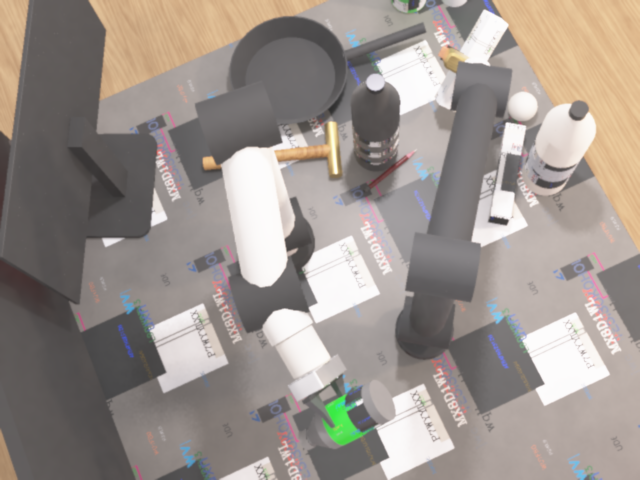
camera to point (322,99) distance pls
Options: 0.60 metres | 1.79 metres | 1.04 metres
1.79 metres
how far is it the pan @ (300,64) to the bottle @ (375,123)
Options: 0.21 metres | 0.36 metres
0.36 metres
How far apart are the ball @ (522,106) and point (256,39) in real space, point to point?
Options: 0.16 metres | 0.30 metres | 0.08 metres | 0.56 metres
0.56 metres
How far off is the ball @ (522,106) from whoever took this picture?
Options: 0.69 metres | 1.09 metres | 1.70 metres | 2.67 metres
1.70 metres
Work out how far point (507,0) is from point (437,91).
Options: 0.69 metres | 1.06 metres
1.06 metres
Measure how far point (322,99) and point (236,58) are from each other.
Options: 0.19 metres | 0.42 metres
0.19 metres
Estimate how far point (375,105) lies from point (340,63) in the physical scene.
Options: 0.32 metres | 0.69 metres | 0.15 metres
0.32 metres
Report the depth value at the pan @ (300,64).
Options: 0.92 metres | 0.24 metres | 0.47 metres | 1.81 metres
1.81 metres
